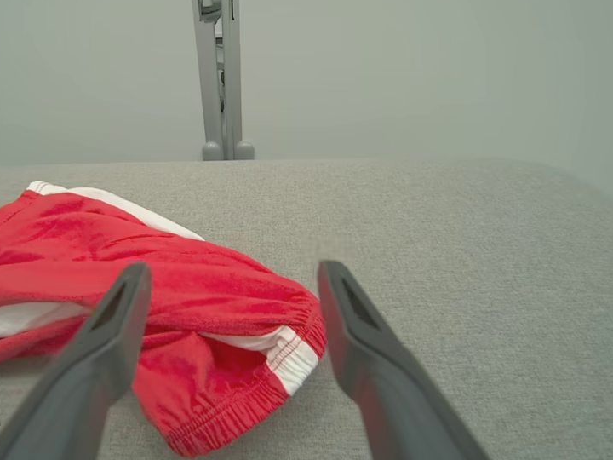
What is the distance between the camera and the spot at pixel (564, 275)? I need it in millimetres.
352 millimetres
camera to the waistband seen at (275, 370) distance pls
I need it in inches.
8 inches
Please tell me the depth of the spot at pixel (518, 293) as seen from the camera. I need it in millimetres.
329 millimetres
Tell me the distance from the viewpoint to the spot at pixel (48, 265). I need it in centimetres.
23 centimetres
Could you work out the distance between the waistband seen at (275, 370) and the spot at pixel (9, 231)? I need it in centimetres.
24 centimetres
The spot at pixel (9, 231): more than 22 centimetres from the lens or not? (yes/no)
yes
